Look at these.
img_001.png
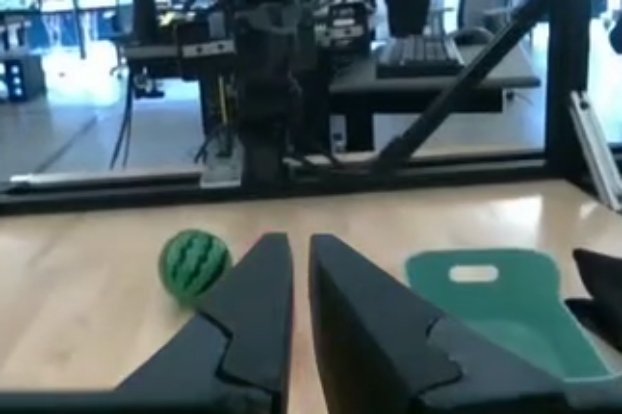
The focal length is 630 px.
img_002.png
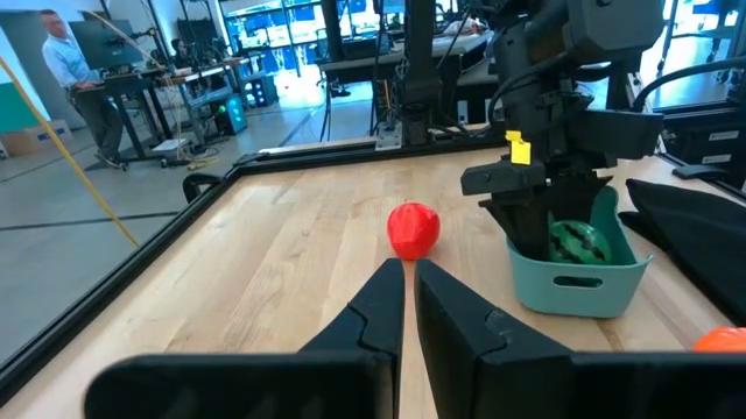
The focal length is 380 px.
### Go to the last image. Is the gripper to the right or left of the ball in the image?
Left

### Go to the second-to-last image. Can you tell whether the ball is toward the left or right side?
Left

